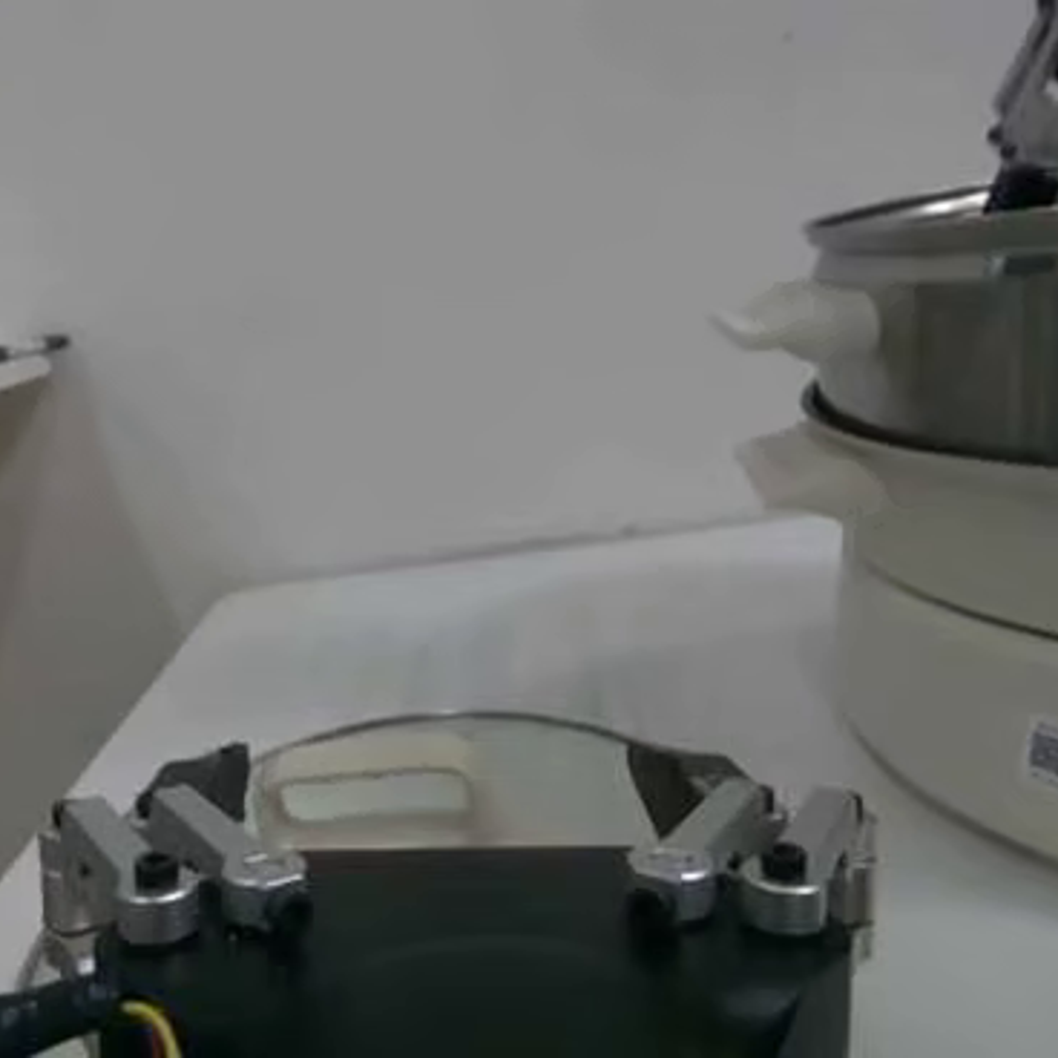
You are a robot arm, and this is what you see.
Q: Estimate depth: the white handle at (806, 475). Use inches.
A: 14.1 inches
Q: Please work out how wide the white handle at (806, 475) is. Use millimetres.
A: 28 millimetres
